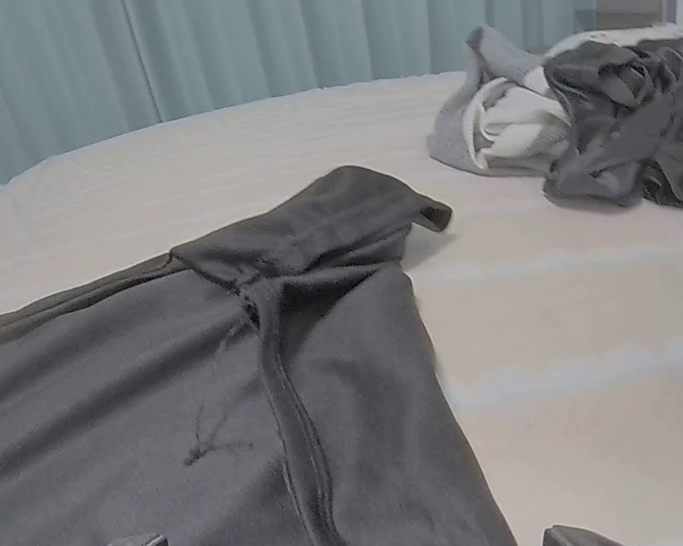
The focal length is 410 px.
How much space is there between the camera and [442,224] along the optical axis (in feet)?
0.73

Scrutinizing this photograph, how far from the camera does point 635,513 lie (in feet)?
0.30

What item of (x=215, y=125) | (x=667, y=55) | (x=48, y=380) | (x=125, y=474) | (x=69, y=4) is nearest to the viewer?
(x=125, y=474)

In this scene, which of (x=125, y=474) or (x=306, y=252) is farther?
(x=306, y=252)

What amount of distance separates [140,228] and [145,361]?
217 mm

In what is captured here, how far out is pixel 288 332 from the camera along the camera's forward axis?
0.17 meters

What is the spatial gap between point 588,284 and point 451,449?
12.5 cm

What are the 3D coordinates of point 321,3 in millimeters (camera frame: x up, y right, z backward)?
(892, -66, -1256)

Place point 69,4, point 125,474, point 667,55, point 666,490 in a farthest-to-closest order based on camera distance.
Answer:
point 69,4, point 667,55, point 125,474, point 666,490

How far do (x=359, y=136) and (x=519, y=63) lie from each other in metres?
0.22

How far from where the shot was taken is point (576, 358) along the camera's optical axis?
146 millimetres

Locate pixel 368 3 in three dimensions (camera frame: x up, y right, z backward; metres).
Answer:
(0.892, 0.085, -1.254)

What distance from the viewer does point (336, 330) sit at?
0.537ft

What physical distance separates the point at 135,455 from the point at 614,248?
0.26 metres

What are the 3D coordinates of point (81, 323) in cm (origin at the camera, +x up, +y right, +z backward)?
(-2.4, -14.3, -20.2)

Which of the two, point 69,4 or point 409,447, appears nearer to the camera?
point 409,447

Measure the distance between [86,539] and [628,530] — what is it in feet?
0.55

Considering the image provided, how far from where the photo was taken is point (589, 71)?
0.26 m

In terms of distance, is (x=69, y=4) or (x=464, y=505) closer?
(x=464, y=505)

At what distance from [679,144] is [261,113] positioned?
0.75 meters

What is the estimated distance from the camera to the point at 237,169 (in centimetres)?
45.5

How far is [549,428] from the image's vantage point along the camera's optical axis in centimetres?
12.2

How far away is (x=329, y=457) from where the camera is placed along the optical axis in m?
0.12
